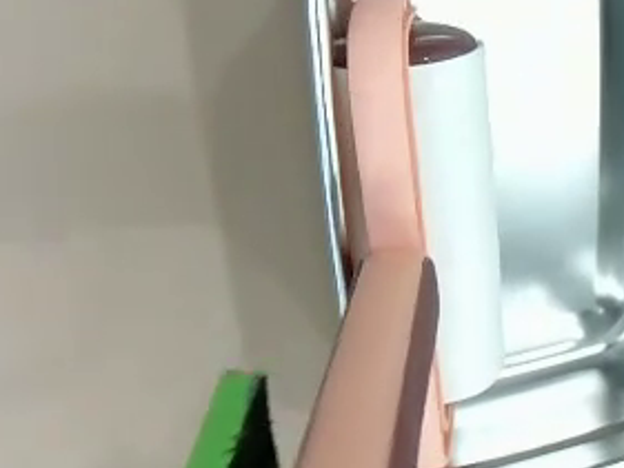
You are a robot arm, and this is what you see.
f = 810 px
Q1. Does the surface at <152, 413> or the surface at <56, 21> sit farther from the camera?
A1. The surface at <152, 413>.

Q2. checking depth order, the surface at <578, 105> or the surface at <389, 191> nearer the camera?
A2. The surface at <389, 191>.

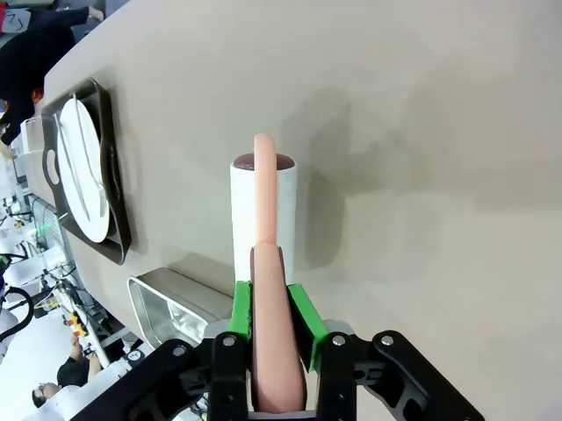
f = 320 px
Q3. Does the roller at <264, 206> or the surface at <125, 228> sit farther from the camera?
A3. The surface at <125, 228>.

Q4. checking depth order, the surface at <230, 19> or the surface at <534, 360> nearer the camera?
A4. The surface at <534, 360>.

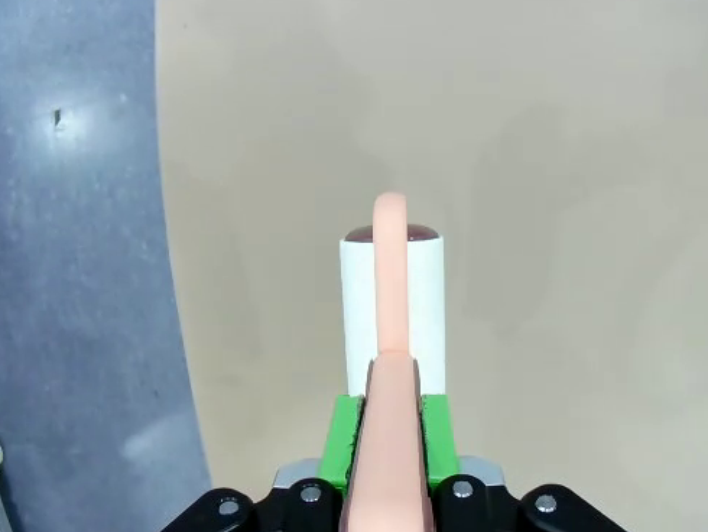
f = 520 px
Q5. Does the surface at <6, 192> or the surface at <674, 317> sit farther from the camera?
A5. The surface at <6, 192>.

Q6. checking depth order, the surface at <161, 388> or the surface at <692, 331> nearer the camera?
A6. The surface at <692, 331>.

